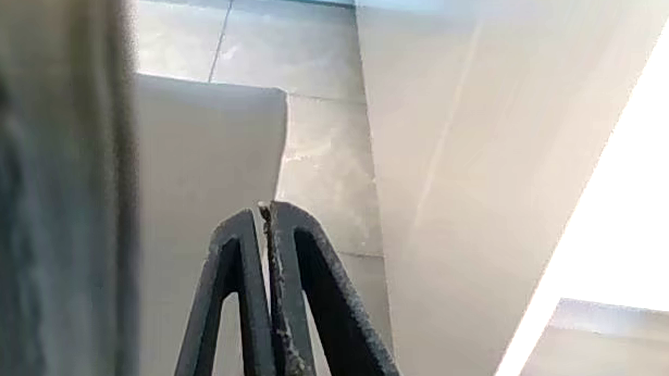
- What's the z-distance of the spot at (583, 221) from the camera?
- about 18.3in
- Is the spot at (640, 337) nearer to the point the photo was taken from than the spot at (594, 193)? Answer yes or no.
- no
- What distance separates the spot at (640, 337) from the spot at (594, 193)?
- about 25.2in
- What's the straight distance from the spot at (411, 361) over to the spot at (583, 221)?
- about 14.7in
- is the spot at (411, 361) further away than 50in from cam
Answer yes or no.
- no
